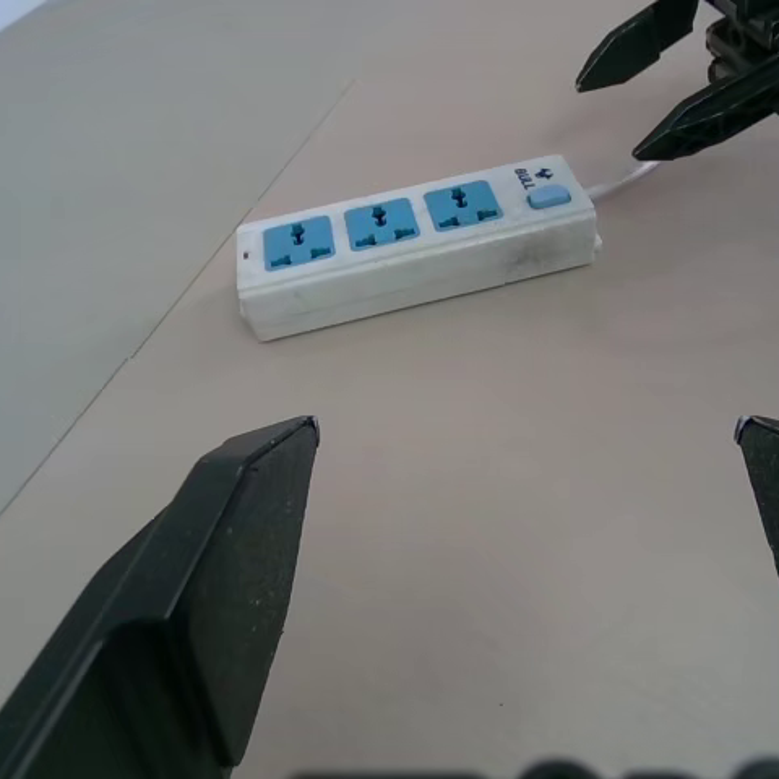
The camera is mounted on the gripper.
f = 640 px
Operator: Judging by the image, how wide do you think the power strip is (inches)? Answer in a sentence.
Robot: The power strip is roughly 2.3 in across.
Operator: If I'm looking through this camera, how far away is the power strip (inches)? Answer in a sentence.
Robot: The power strip appears at a camera distance of 12.0 in.
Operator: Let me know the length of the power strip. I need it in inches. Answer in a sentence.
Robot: Measured end to end, the power strip is approximately 6.9 in.
